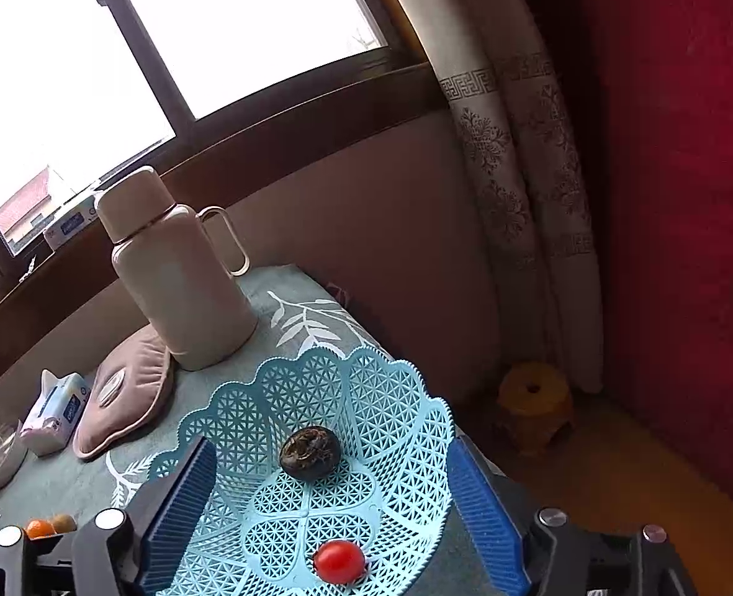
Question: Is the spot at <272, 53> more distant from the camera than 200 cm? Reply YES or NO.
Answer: NO

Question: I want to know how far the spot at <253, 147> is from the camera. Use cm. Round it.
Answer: about 64 cm

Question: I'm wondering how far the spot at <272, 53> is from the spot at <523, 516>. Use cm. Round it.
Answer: about 90 cm

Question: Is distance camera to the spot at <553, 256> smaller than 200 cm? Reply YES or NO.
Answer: YES

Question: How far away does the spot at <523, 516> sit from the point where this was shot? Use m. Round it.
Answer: about 0.07 m

